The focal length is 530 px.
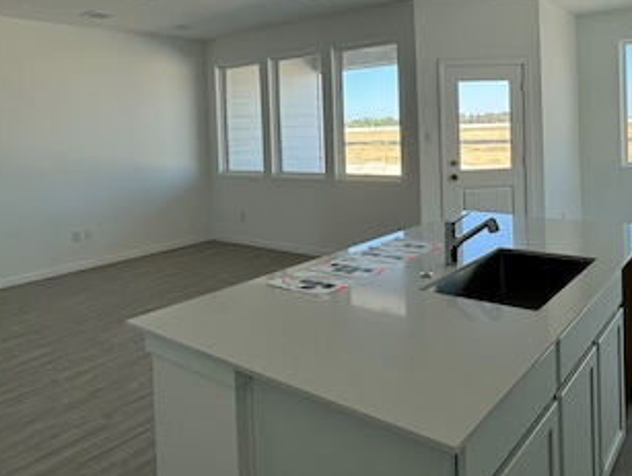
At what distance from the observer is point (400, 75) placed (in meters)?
5.10

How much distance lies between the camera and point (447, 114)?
503 centimetres

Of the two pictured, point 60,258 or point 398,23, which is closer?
point 398,23

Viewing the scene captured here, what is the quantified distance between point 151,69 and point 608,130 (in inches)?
219

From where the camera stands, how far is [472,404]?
114 centimetres

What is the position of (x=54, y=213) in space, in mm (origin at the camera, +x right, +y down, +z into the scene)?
(-2776, -328, 5954)

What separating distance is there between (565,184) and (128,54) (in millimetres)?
5282

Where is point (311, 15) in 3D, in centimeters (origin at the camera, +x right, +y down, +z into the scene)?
(-4, -245, 553)

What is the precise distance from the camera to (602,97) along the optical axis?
5.86m

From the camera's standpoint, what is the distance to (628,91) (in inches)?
225

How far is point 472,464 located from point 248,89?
6.29m

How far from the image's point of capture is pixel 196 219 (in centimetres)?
740

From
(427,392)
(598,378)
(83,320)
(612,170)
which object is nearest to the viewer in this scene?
(427,392)

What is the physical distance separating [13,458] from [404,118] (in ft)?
13.0

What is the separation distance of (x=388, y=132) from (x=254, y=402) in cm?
438

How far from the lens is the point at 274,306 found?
6.01 ft

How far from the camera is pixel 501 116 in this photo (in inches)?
199

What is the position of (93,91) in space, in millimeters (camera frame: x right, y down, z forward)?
(-2520, -1706, 6052)

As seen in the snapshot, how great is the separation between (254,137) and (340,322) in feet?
18.2

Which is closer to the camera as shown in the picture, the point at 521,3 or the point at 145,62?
the point at 521,3

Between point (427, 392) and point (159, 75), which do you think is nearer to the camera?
point (427, 392)

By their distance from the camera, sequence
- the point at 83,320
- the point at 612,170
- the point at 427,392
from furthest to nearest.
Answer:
1. the point at 612,170
2. the point at 83,320
3. the point at 427,392

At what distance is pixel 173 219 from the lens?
23.4 ft
